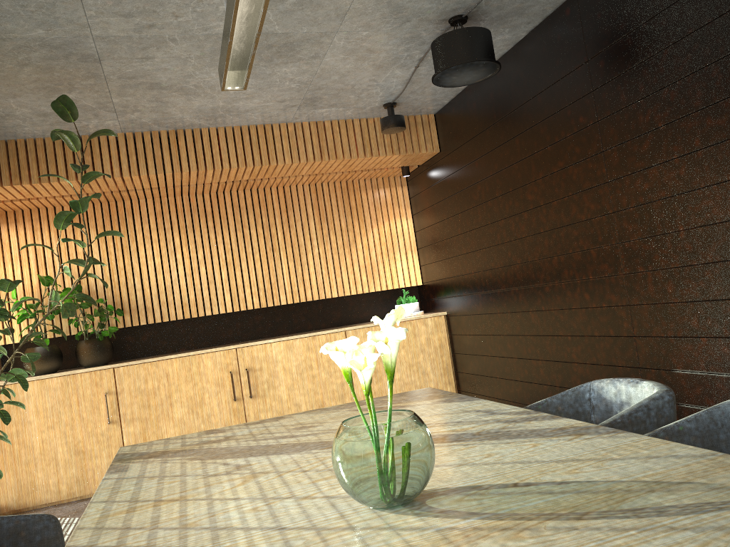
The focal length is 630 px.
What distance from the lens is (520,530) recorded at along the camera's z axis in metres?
1.45

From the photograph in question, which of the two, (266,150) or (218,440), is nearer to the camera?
(218,440)

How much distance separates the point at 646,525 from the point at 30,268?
7148 mm

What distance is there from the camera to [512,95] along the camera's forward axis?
5.51 meters

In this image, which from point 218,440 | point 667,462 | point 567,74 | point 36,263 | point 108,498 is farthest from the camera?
point 36,263

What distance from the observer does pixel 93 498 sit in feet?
7.70

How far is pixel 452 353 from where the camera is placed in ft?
24.5

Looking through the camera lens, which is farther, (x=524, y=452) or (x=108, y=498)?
(x=108, y=498)

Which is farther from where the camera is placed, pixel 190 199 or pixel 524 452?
pixel 190 199

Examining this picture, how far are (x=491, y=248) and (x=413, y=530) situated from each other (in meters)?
4.89

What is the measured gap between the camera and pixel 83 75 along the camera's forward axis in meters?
4.71

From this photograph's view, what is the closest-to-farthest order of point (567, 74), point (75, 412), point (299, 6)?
point (299, 6) < point (567, 74) < point (75, 412)

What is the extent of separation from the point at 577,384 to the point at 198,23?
3.93 metres

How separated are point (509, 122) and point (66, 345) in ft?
17.4

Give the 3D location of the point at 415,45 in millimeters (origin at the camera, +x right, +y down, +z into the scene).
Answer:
(403, -1834, 5074)

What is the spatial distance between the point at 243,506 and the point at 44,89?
4163mm

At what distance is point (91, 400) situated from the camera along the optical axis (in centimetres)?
634

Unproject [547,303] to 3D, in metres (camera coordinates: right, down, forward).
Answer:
(1.56, 0.25, 5.40)

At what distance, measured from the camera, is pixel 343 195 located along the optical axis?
7900mm

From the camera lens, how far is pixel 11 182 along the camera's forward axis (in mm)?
5904

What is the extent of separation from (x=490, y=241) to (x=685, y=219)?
2492mm

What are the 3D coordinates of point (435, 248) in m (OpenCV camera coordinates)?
(0.85, -0.30, 7.53)

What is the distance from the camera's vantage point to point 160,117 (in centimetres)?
588
